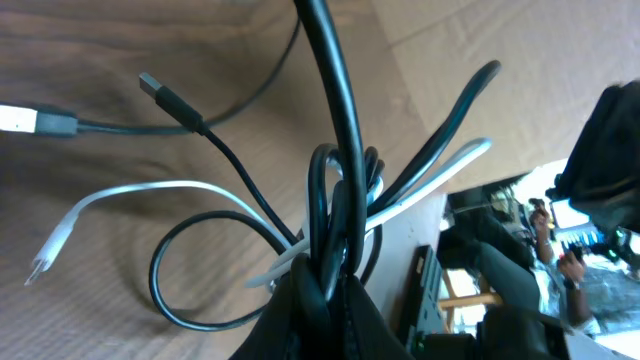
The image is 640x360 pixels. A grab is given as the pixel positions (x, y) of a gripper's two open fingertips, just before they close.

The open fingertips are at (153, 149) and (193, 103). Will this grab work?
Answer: Yes

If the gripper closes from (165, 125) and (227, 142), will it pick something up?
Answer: No

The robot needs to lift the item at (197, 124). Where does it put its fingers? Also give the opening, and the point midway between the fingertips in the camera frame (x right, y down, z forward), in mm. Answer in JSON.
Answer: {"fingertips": [[184, 102], [213, 166]], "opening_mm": 52, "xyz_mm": [-93, -34, 244]}

